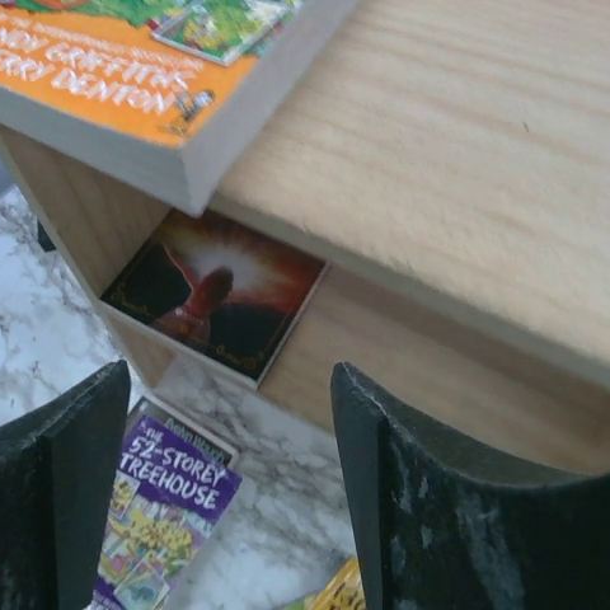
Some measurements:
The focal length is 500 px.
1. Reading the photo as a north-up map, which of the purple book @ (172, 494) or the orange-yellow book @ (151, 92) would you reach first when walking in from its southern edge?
The purple book.
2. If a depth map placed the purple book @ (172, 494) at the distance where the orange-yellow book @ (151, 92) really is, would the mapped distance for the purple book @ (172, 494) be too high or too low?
Too low.
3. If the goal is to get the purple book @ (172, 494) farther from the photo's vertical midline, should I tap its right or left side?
Right.
